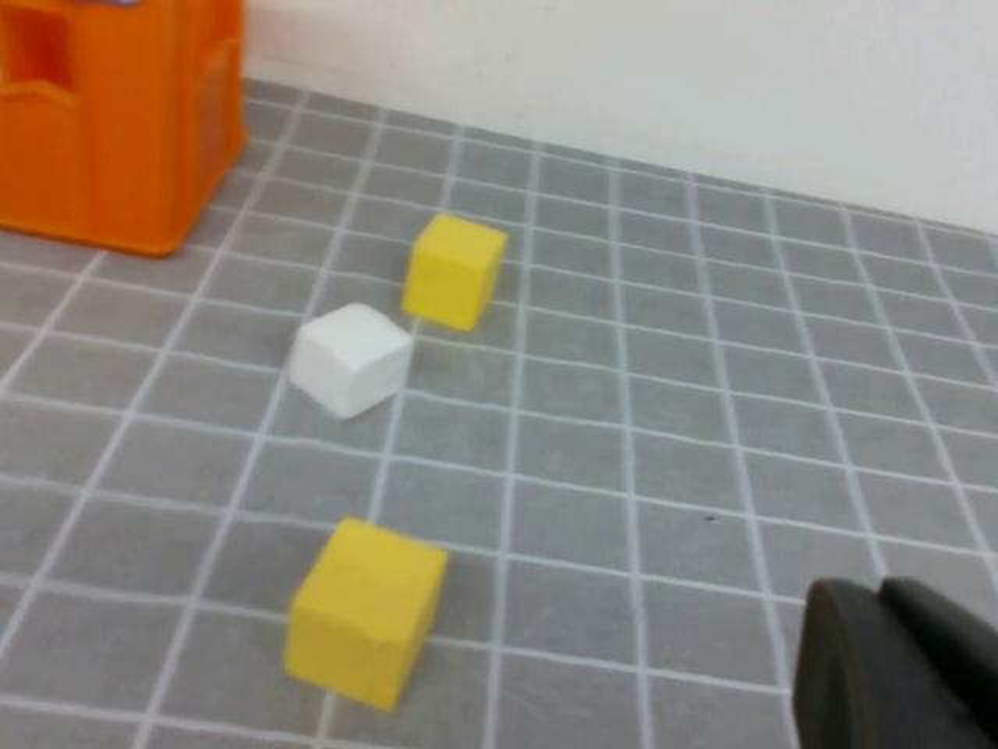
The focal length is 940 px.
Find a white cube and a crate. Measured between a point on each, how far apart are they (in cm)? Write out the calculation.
White cube: pixel (351, 354), depth ≈ 36.4 cm
Crate: pixel (122, 133), depth ≈ 39.6 cm
Difference in the image plane ≈ 13.6 cm
Depth difference = 39.6 - 36.4 = 3.2 cm
Distance = √(difference in the image plane² + depth difference²) = √(13.6² + 3.2²) = 14.0 cm
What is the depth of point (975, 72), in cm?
56.3
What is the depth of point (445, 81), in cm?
59.4
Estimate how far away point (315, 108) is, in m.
0.58
